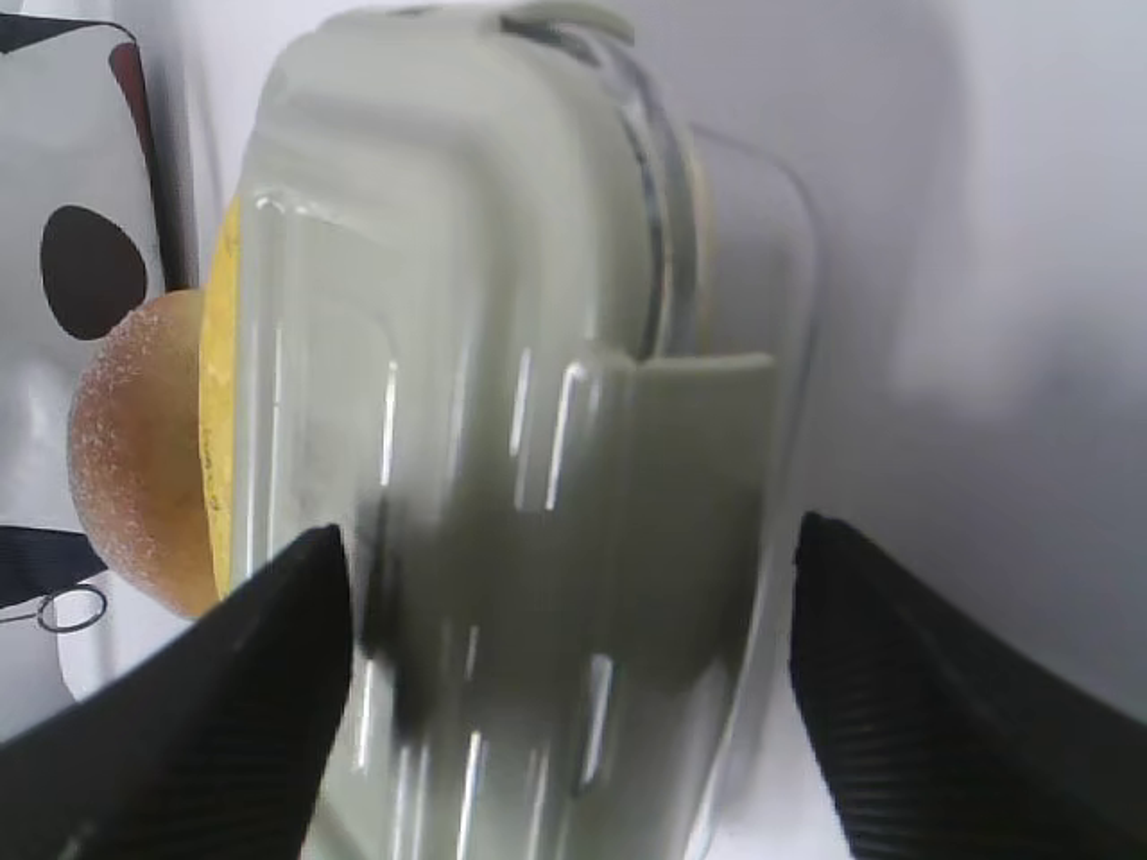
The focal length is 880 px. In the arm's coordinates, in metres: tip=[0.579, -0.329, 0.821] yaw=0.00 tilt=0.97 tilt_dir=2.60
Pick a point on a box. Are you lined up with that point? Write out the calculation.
Box: pixel (518, 448)
Spot straight below the gripper: (569, 581)
Gap right in the picture ≈ 0.021 m (measured parallel to the ground, though from here the point appears left of the landing spot)
Gap up in the picture ≈ 0.020 m
Picture right, in the arm's axes = (cos(yaw), sin(yaw)) = (cos(0.00), sin(0.00)) = (1.000, 0.000)
Picture up, in the arm's axes = (-sin(yaw), cos(yaw)) = (0.000, 1.000)
Move = gap right × picture right + gap up × picture up = 0.021 × (1.000, 0.000) + 0.020 × (0.000, 1.000) = (0.021, 0.020) m
Target = tip + move = (0.579, -0.329) + (0.021, 0.020) = (0.600, -0.309) m
Length of the move = √(0.021² + 0.020²) = 0.029 m
Lined up (within 0.02 m)? 0.029 ≥ 0.02, so no
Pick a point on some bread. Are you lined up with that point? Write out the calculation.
Bread: pixel (135, 448)
Spot straight below the gripper: (569, 581)
Gap right in the picture ≈ -0.213 m
Gap up in the picture ≈ 0.011 m
Picture right, in the arm's axes = (cos(yaw), sin(yaw)) = (cos(0.00), sin(0.00)) = (1.000, 0.000)
Picture up, in the arm's axes = (-sin(yaw), cos(yaw)) = (0.000, 1.000)
Move = gap right × picture right + gap up × picture up = -0.213 × (1.000, 0.000) + 0.011 × (0.000, 1.000) = (-0.213, 0.011) m
Target = tip + move = (0.579, -0.329) + (-0.213, 0.011) = (0.366, -0.318) m
Length of the move = √((-0.213)² + 0.011²) = 0.213 m
Lined up (within 0.02 m)? 0.213 ≥ 0.02, so no
